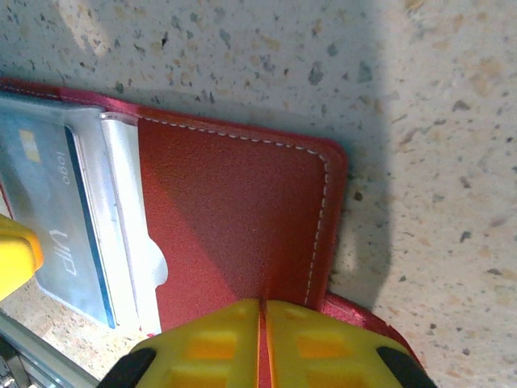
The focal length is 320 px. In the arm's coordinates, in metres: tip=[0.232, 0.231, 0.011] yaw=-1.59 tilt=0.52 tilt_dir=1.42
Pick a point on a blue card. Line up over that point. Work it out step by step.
Blue card: pixel (48, 213)
Spot straight below the gripper: (272, 303)
Offset right in the picture ~ -0.091 m
Offset up in the picture ~ 0.015 m
Picture right, in the arm's axes = (cos(yaw), sin(yaw)) = (cos(-1.59), sin(-1.59)) = (-0.019, -1.000)
Picture up, in the arm's axes = (-sin(yaw), cos(yaw)) = (1.000, -0.019)
Move = offset right * picture right + offset up * picture up = -0.091 * (-0.019, -1.000) + 0.015 * (1.000, -0.019) = (0.017, 0.091) m
Target = tip + move = (0.232, 0.231) + (0.017, 0.091) = (0.249, 0.322) m
Distance to move = sqrt(0.017**2 + 0.091**2) = 0.093 m
Lined up before the move (within 0.02 m)? 0.093 >= 0.02, so no
